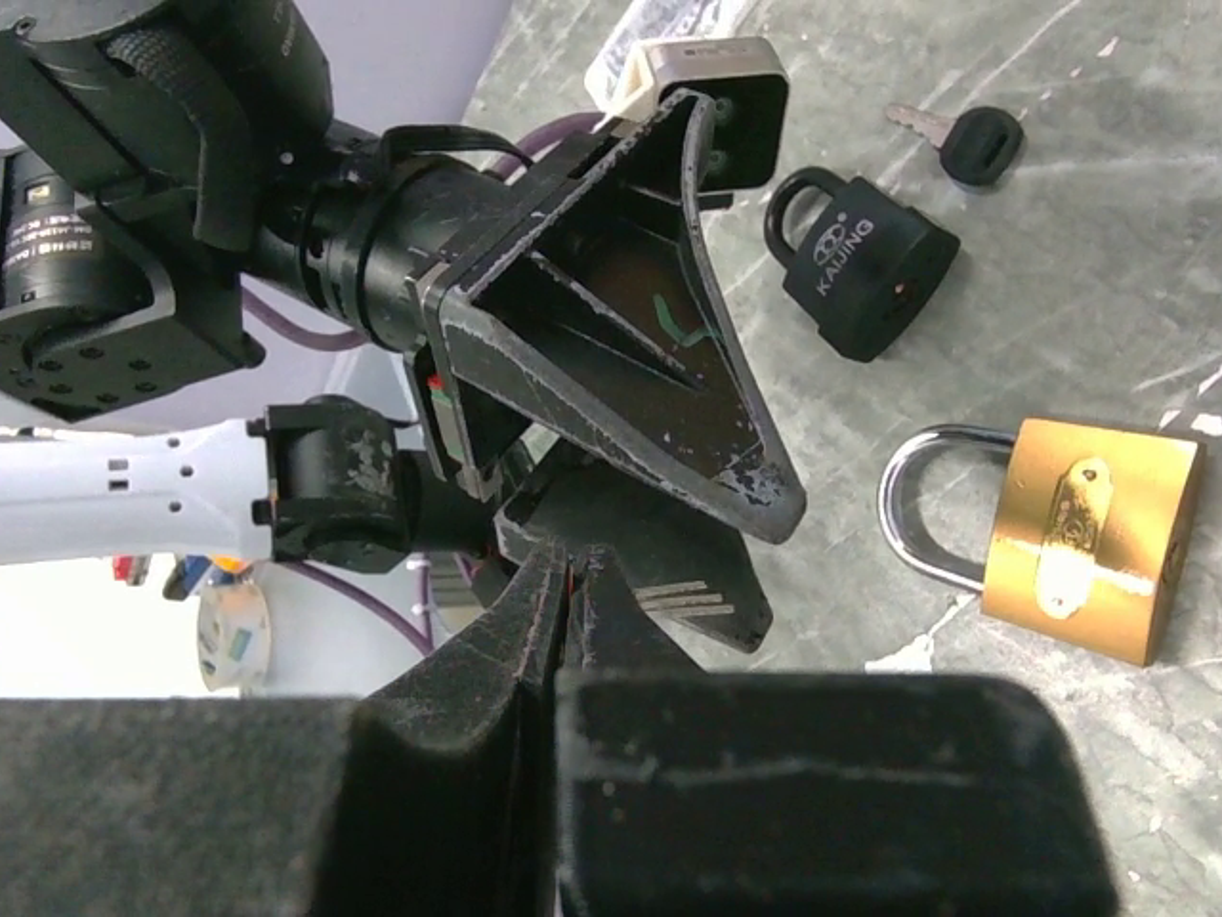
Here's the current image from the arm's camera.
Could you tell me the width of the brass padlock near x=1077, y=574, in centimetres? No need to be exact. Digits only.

7

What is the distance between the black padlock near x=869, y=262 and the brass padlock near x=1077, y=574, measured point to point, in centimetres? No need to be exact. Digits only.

13

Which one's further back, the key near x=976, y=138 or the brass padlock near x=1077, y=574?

key

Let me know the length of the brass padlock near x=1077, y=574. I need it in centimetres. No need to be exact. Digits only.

10

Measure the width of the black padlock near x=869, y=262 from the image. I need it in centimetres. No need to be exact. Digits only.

5

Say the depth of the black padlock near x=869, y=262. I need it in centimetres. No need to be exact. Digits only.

30

